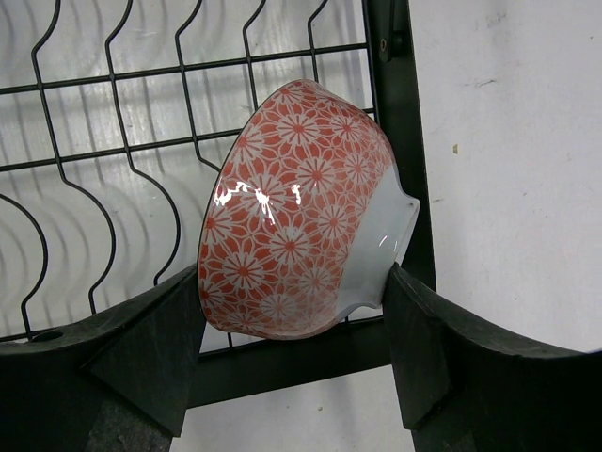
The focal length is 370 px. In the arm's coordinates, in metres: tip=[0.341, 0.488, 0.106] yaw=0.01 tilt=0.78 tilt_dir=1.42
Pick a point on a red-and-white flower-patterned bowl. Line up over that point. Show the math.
Red-and-white flower-patterned bowl: pixel (310, 217)
Where the gripper would land: (295, 269)
Offset right in the image ≈ 0.001 m
Offset up in the image ≈ 0.024 m
Image right, in the arm's axes = (cos(yaw), sin(yaw)) = (cos(0.01), sin(0.01)) = (1.000, 0.010)
Image up, in the arm's axes = (-sin(yaw), cos(yaw)) = (-0.010, 1.000)
Move = offset right × image right + offset up × image up = 0.001 × (1.000, 0.010) + 0.024 × (-0.010, 1.000) = (0.001, 0.024) m
Goal = tip + move = (0.341, 0.488) + (0.001, 0.024) = (0.342, 0.512) m
Length of the move = √(0.001² + 0.024²) = 0.024 m
Lined up already (within 0.02 m)? 0.024 ≥ 0.02, so no
